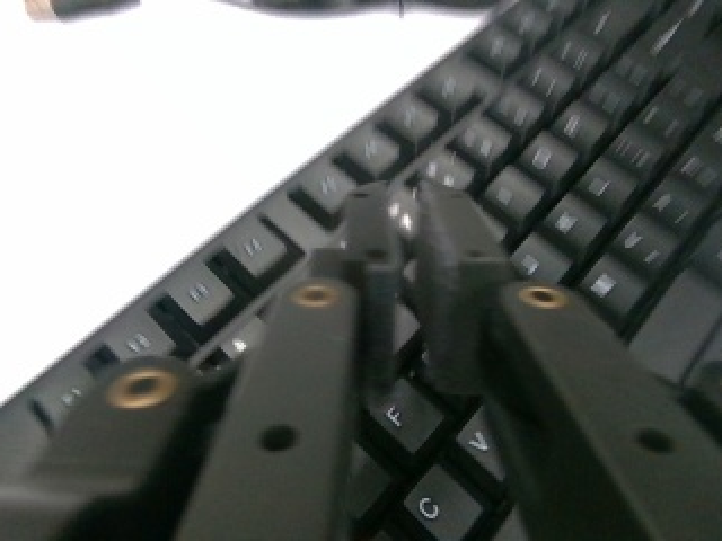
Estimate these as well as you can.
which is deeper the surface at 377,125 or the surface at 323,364 The surface at 377,125.
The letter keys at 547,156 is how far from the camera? 15.2cm.
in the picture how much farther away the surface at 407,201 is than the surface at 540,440 7.9cm.
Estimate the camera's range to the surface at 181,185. 17.0cm.
